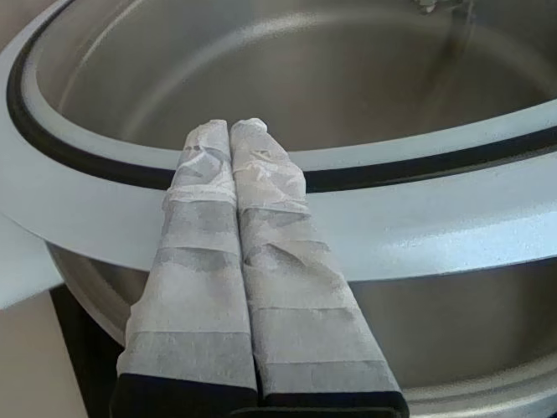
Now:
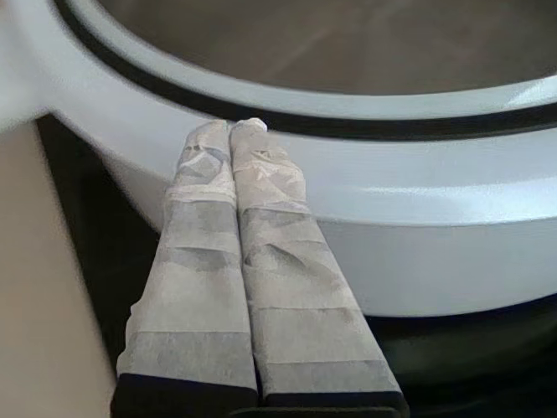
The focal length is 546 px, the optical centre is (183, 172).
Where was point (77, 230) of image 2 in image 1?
[82, 369]
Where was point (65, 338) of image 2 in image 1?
out of view
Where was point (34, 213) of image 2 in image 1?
[42, 349]
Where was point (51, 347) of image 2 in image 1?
out of view
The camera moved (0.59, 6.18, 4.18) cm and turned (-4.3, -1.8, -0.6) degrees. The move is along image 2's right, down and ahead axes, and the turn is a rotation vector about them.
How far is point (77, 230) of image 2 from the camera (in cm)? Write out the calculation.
In image 1: (82, 369)
Lens distortion: small
Corrected for the turn = (82, 369) rotated by (4.3, 1.8, 0.6) degrees = (100, 322)
Shift in y = 322 − 230 = 92 px
Pixels from centre = 322 − 172 = 150 px
Depth = (focal length × move down − pixels from centre × move ahead) / shift = (546 × 6.18 − 150 × 4.18) / 92 = (3374.28 − 627) / 92 = 2747.28 / 92 = 29.9 cm
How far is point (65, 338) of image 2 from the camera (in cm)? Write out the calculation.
In image 1: out of view, so can't triangulate
Estimated depth ≈ 26.9 cm
